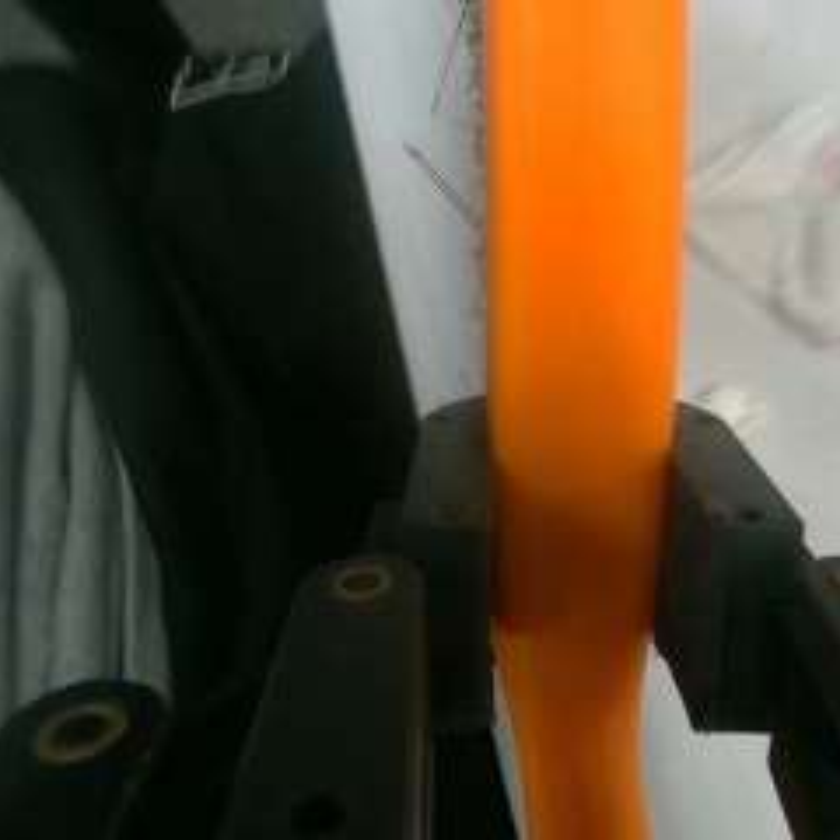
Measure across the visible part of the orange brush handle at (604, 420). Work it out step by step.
Actual span ≈ 2.1 cm
Edges: (491, 420), (670, 420)
Span in the image = 670 − 491 = 179 px
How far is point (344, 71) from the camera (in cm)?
20.0
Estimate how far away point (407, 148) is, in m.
0.194
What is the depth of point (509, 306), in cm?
8.6
